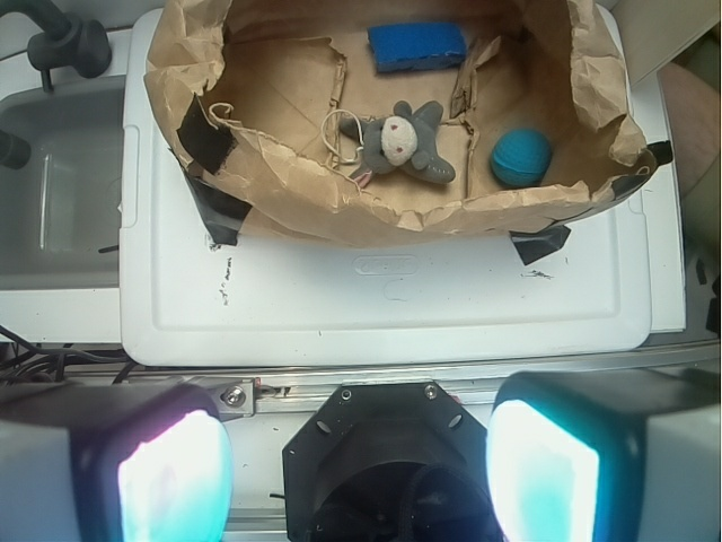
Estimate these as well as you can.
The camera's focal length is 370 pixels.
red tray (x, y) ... red tray not visible
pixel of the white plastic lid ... (385, 305)
